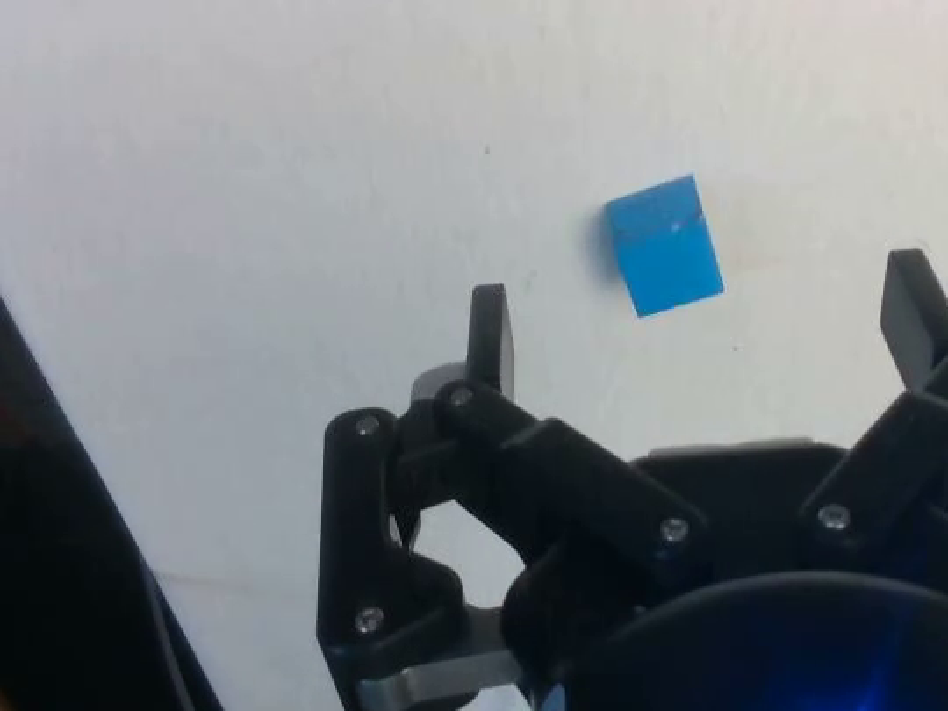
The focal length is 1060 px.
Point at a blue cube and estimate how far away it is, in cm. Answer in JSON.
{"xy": [664, 244], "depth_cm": 55.9}
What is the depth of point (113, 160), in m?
0.57
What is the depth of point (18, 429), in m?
0.73
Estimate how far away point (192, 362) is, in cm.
65.8
